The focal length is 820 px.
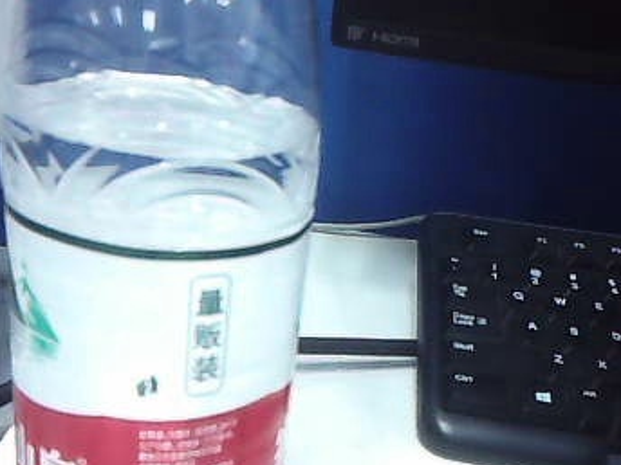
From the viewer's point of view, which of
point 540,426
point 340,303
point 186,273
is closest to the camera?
point 186,273

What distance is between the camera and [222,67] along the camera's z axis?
0.150 m

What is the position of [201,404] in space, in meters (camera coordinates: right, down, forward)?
(-0.022, 0.034, 0.163)

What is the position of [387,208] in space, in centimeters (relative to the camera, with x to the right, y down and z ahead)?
(4.9, -1.6, 52.5)

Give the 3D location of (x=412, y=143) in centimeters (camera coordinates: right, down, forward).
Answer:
(6.3, -5.5, 50.6)

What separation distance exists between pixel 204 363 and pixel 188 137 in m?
0.044

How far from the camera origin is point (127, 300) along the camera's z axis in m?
0.154

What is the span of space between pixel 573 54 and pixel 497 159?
148 millimetres

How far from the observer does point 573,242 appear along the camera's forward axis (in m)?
0.400

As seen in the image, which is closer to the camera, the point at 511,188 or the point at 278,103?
the point at 278,103

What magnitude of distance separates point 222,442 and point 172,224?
4.8 centimetres

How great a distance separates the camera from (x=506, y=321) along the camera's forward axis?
1.147ft

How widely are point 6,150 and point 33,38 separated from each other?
0.022 m

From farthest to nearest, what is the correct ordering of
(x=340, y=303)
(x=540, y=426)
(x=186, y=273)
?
1. (x=340, y=303)
2. (x=540, y=426)
3. (x=186, y=273)

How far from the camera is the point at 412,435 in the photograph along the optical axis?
1.077ft

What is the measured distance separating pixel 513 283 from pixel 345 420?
103 mm

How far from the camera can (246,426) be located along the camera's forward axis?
0.171 meters

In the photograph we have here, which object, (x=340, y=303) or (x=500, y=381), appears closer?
(x=500, y=381)

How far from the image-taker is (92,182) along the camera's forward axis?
0.149m

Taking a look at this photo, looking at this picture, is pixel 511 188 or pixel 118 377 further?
pixel 511 188

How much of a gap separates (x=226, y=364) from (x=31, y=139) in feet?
0.180

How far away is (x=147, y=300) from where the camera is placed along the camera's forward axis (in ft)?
0.505

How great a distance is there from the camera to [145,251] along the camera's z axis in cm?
15.1
